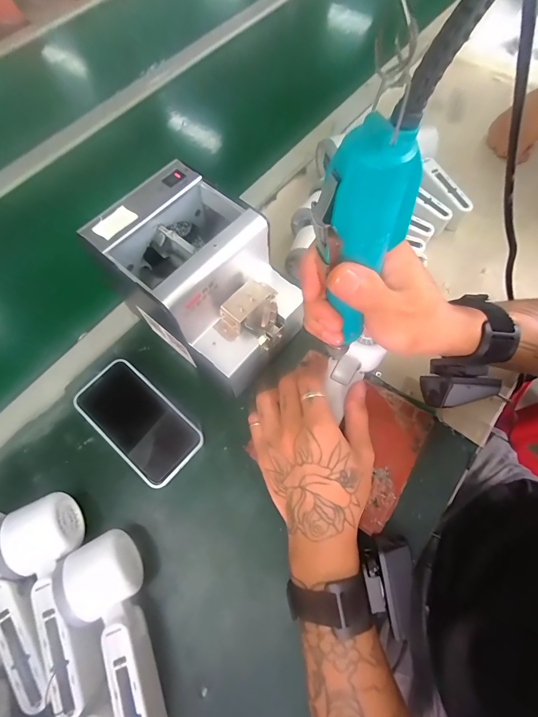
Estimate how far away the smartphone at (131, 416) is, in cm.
37.6
